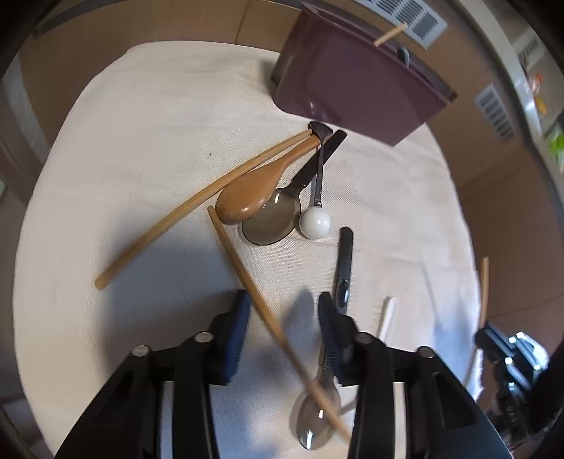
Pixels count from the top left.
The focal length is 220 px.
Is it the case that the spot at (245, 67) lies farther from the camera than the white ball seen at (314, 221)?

yes

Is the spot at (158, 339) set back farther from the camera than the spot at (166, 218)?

no

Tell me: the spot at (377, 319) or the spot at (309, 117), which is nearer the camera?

spot at (377, 319)

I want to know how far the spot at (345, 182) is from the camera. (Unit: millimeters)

184

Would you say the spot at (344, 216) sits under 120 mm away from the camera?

no

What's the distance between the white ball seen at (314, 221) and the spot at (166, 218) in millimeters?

94

